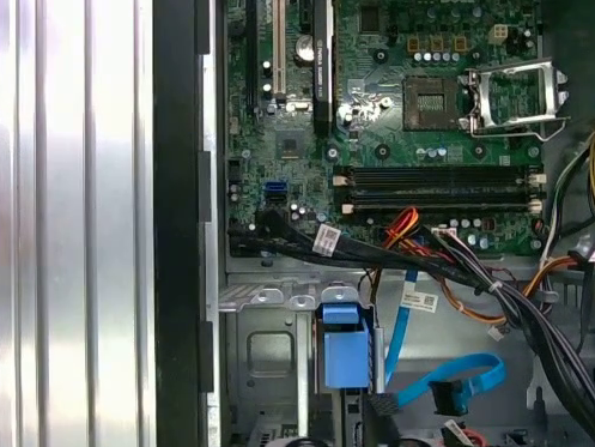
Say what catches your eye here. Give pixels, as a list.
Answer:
- blue wire [486, 376]

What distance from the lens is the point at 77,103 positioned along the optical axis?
0.394 metres

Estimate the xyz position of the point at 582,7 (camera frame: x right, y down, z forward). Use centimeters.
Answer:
(19.7, -14.9, 32.0)

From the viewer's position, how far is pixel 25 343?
389 mm

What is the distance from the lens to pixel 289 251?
308 mm

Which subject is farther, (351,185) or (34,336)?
(34,336)

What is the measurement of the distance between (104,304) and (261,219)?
15.6cm

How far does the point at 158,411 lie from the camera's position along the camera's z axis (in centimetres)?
20.7

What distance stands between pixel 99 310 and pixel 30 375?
0.077m

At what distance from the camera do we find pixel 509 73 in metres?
0.360

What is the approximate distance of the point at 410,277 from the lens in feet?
1.043

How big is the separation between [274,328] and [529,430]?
220 mm

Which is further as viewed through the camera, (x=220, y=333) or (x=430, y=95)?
(x=430, y=95)

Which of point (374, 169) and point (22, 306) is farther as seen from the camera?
point (22, 306)

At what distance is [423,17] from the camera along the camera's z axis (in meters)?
0.370

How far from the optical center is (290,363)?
375mm

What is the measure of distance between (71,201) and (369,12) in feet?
0.924

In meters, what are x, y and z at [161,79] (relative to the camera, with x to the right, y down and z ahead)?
(-0.060, -0.063, 0.213)
